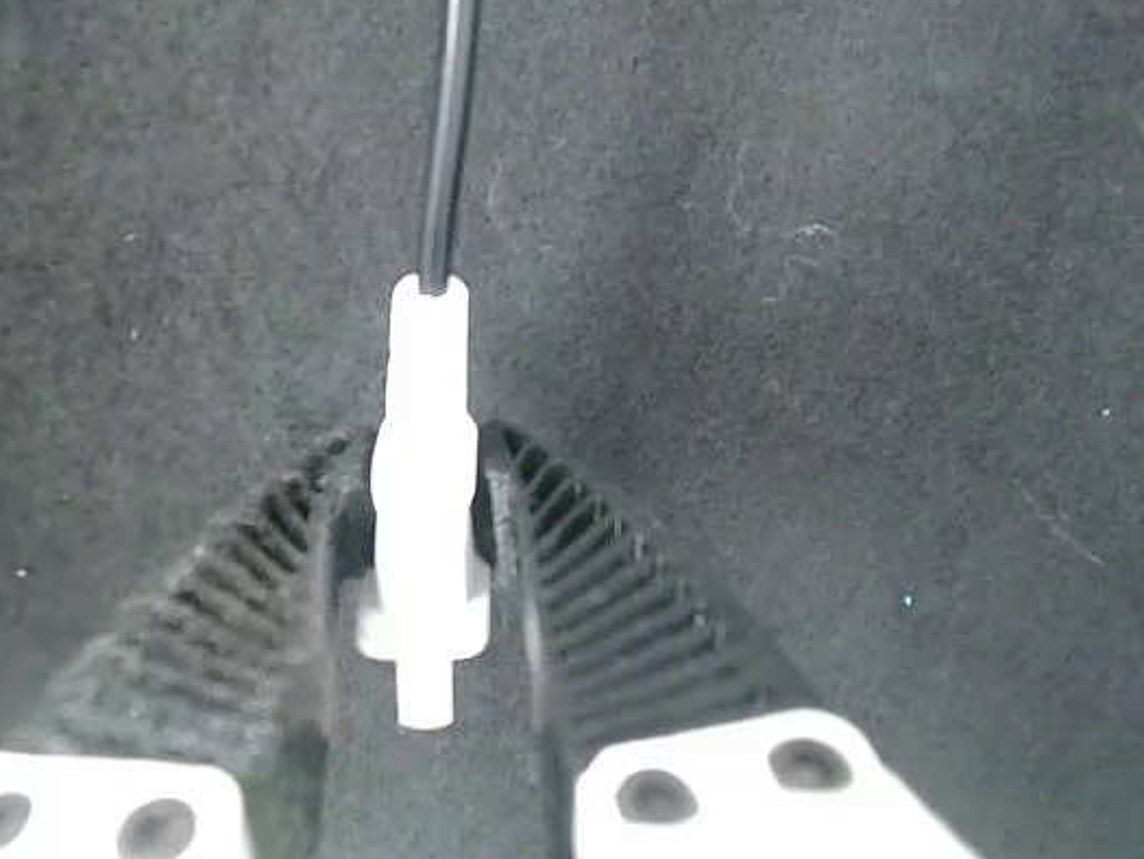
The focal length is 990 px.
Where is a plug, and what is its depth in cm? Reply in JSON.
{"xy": [423, 491], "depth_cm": 11.4}
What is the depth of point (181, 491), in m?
0.152
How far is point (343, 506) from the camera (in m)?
0.110
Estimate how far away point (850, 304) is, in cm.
14.9
